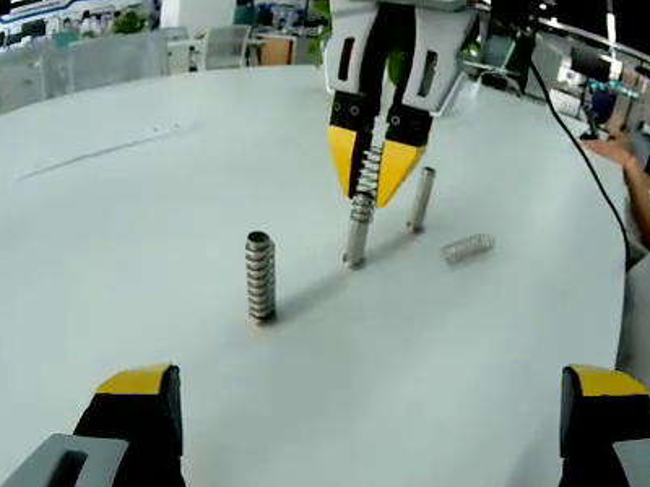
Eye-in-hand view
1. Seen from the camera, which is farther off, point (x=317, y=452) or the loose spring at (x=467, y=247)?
the loose spring at (x=467, y=247)
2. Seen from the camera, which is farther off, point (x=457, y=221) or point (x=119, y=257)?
point (x=457, y=221)
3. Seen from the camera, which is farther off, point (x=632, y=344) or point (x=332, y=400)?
point (x=632, y=344)
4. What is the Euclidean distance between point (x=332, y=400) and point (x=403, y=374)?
about 4.2 cm
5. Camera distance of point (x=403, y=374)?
about 17.3 cm
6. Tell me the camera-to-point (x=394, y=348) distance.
about 18.8 cm
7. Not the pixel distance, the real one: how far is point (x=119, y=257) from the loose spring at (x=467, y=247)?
about 27.3 cm
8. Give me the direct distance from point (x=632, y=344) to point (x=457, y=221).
about 20.7 cm
